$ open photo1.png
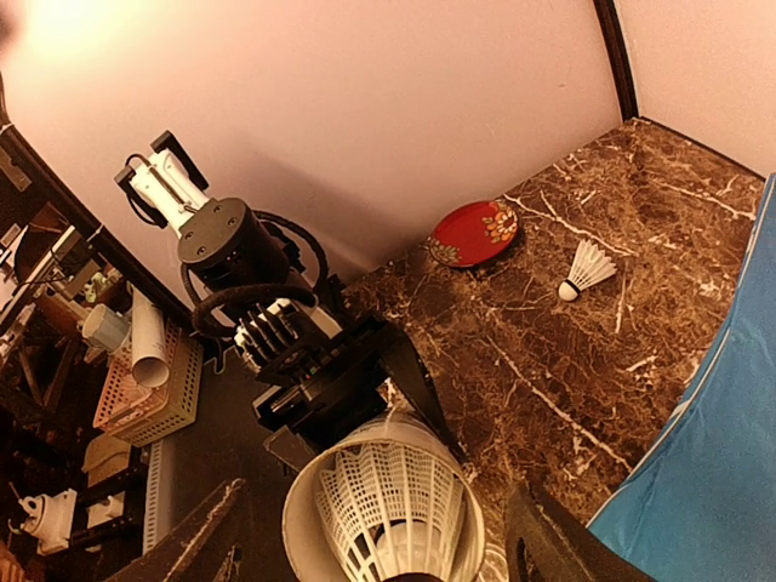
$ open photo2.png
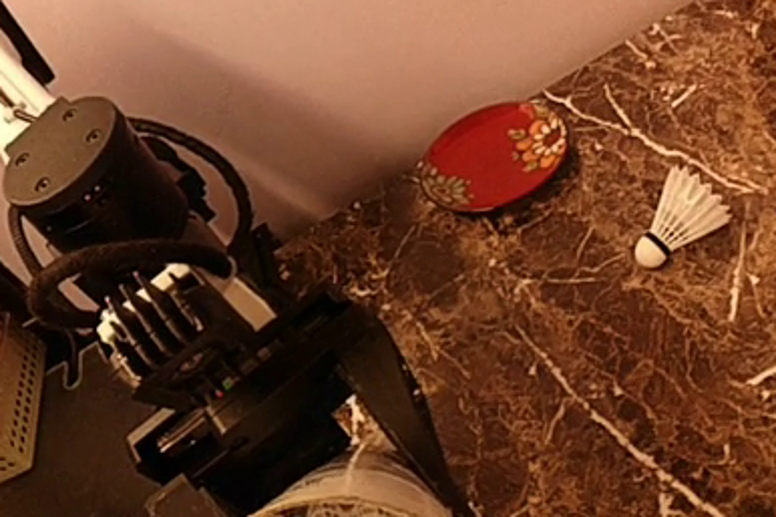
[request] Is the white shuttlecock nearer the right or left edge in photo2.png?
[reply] Right.
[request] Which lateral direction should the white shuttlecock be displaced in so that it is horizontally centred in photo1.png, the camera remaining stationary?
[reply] Left.
